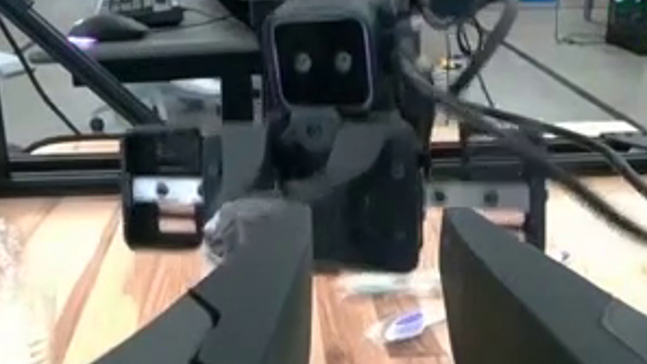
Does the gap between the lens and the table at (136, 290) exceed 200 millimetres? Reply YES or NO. YES.
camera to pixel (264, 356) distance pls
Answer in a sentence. That's 66 millimetres.
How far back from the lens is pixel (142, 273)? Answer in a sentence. I'd estimate 597 millimetres.
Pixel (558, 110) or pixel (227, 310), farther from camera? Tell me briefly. pixel (558, 110)
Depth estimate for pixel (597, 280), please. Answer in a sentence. I'd say 588 millimetres.
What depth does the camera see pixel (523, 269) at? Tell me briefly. About 83 millimetres from the camera.
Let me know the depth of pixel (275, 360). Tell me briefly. 73 millimetres.
